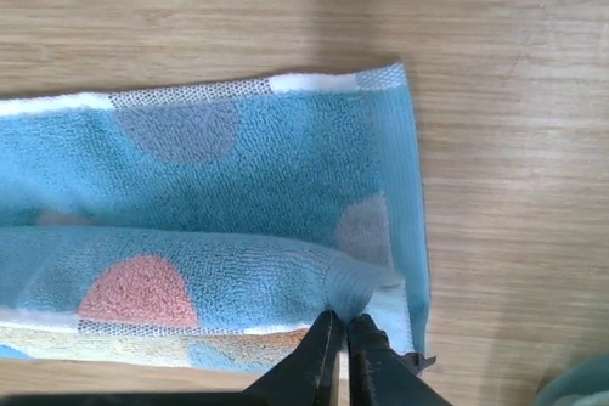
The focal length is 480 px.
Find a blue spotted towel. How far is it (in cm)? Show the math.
Pixel: (169, 225)
Endpoints: (176, 88), (200, 367)
Size in the image = √((200 - 176)² + (367 - 88)²) = 280 px
True size ≈ 10.6 cm
Distance from the camera = focal length × true size / size in the image = 480 × 10.6 / 280 = 18.2 cm
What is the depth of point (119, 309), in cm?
16.5
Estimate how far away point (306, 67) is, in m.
0.151
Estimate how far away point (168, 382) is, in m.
0.270
